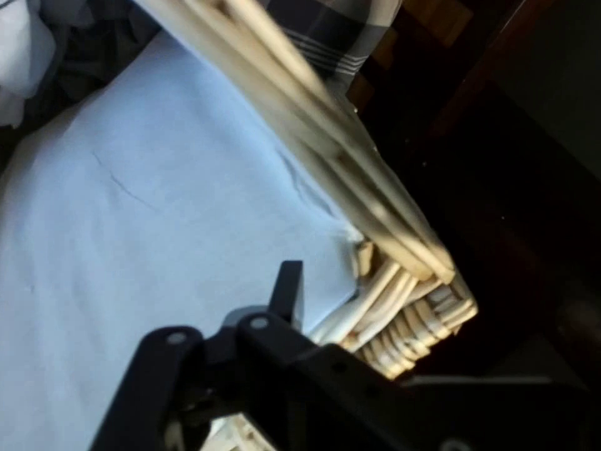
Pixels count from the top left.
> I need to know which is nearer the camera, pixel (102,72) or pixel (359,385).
Pixel (359,385).
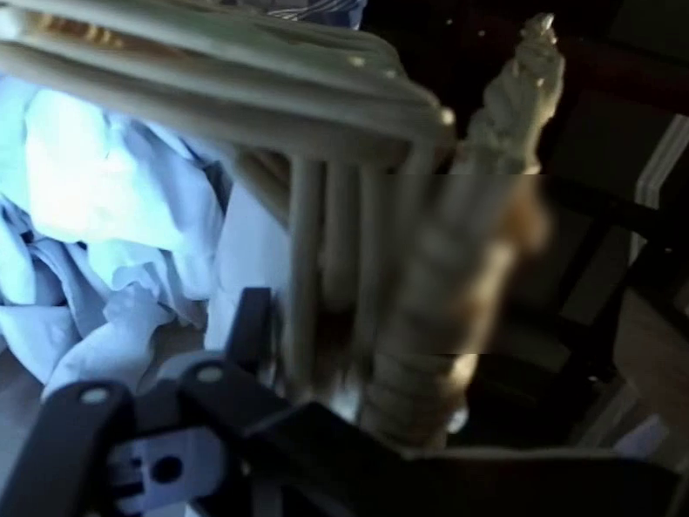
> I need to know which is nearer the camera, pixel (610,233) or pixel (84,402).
Pixel (84,402).
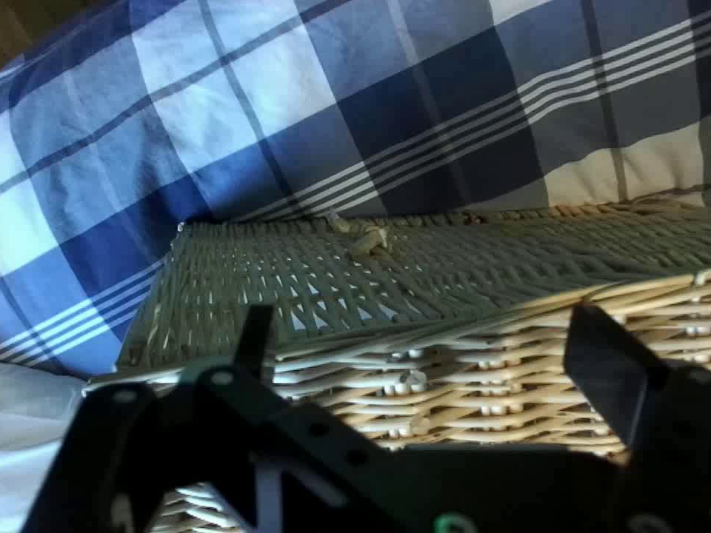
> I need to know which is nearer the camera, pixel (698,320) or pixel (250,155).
Pixel (698,320).
